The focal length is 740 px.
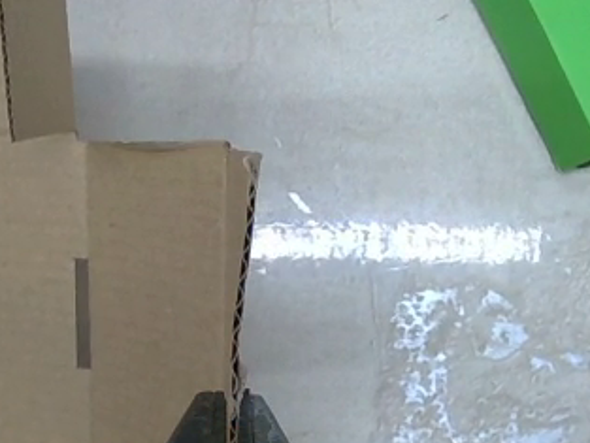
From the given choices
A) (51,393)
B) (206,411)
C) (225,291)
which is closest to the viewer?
(206,411)

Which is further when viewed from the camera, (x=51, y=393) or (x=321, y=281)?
(x=321, y=281)

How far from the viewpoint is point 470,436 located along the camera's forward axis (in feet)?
0.867

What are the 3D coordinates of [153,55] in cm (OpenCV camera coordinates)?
(-5.1, -5.9, 27.1)

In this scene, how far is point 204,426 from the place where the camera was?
117 millimetres

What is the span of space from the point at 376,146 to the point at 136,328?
128 millimetres

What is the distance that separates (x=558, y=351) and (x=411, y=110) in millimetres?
101

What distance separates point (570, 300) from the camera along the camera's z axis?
0.272 meters

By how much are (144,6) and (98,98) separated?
0.037m

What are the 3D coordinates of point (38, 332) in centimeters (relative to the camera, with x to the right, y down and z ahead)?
(-6.8, 2.9, 19.0)

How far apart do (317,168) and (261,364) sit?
73 mm

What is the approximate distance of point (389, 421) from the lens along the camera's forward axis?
0.862ft

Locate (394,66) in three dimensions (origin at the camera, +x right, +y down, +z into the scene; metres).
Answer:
(0.035, -0.054, 0.277)

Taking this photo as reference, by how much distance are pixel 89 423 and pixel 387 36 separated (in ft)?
0.565

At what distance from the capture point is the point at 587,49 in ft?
0.838

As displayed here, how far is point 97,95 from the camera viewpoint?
26.8cm

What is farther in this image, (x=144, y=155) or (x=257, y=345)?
(x=257, y=345)

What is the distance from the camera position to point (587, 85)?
0.254 metres

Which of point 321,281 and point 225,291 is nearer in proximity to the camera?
point 225,291

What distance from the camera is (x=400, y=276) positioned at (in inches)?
10.58

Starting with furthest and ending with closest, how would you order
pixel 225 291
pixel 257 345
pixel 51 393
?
pixel 257 345 > pixel 51 393 > pixel 225 291

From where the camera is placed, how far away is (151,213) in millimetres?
175

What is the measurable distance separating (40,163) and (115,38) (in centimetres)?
9.7
